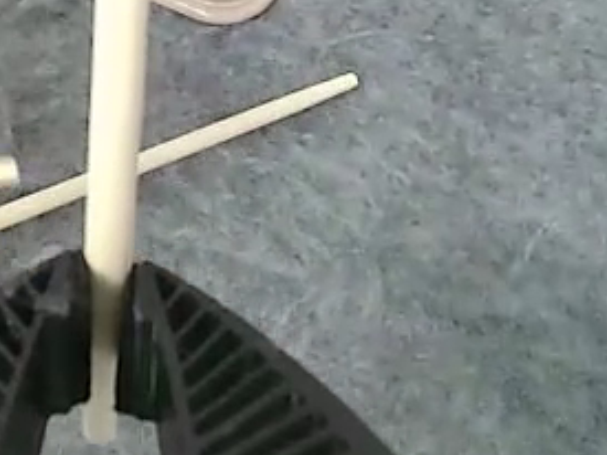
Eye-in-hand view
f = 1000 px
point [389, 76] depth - 0.29m
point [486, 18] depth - 0.29m
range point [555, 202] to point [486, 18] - 0.06m
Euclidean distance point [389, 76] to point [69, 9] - 0.10m
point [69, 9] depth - 0.29m
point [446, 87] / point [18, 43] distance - 0.13m
